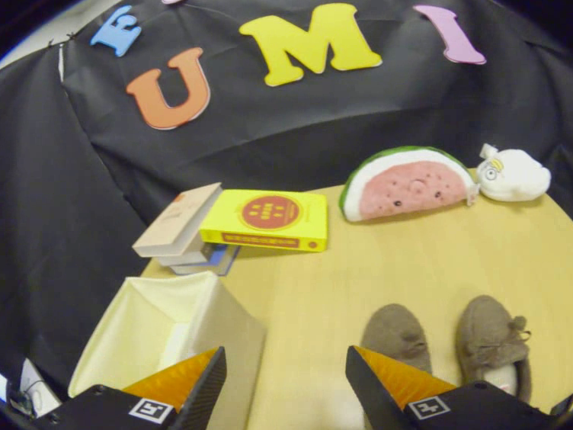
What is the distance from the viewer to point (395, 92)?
608mm

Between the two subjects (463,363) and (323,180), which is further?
(323,180)

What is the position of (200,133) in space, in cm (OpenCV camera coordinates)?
(-29.7, -33.4, 77.8)

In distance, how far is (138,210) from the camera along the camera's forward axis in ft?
3.193

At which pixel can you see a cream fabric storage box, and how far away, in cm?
(171, 328), 37.3 cm

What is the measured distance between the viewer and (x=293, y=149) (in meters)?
0.773

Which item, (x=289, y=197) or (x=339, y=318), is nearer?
(x=339, y=318)

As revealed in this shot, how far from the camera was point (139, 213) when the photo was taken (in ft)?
3.205

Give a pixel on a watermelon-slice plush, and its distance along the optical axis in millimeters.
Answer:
(408, 184), 452 millimeters

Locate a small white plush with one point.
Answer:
[513, 174]

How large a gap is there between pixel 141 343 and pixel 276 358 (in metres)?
0.234

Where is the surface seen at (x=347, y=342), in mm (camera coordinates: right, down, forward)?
(86, 202, 291)

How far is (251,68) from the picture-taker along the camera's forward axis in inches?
25.04

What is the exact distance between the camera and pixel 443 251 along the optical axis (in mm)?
381

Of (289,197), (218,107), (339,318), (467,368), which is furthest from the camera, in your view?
(218,107)

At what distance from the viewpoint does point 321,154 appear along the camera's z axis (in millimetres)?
768

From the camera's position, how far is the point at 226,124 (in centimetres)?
75.3

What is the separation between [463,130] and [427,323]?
737 millimetres

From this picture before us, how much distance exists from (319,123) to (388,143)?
0.748 feet

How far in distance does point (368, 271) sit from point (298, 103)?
59.2cm
